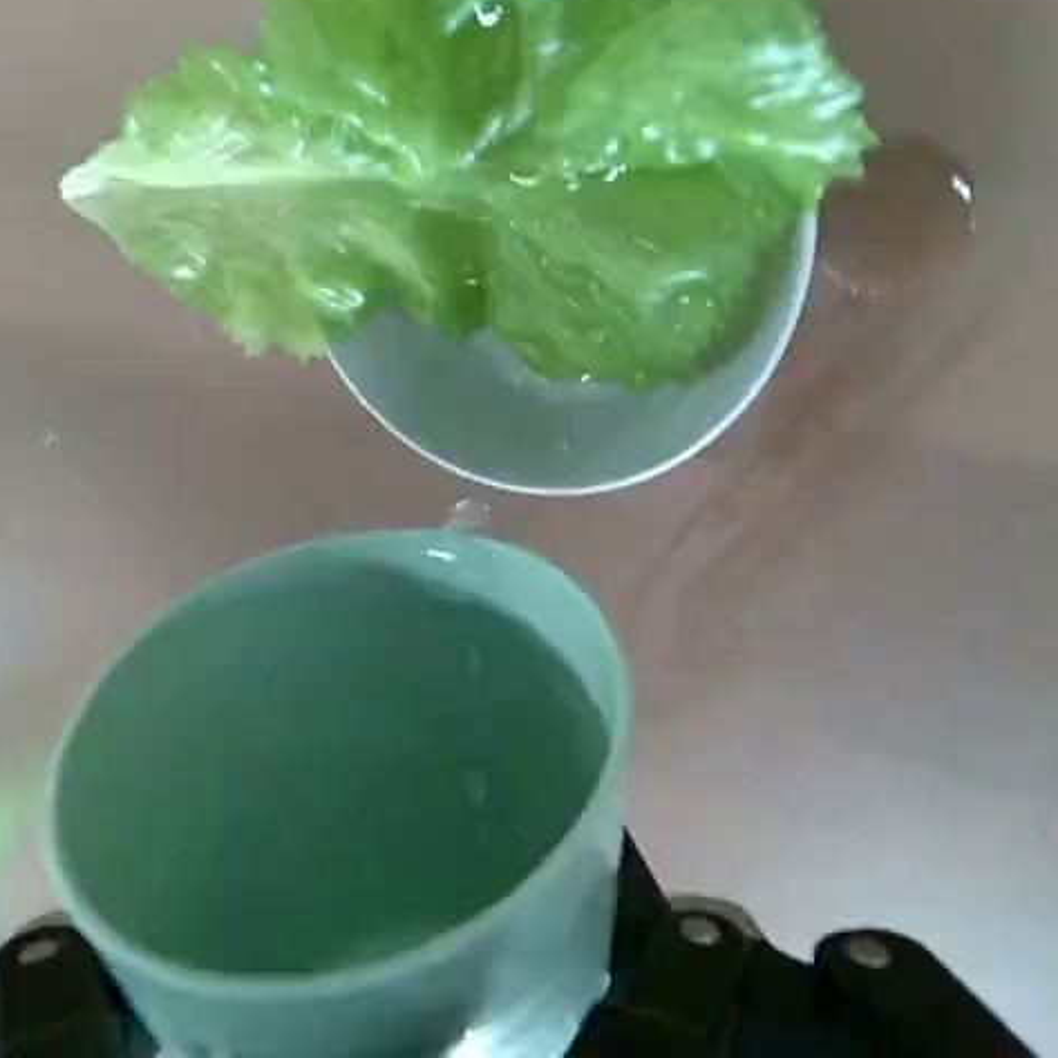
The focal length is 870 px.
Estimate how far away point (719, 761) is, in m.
0.286
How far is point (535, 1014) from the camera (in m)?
0.096
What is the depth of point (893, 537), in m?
0.228
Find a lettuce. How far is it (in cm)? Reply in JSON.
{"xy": [569, 168], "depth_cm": 16.7}
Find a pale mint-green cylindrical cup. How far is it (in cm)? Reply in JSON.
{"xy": [338, 788], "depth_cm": 15.1}
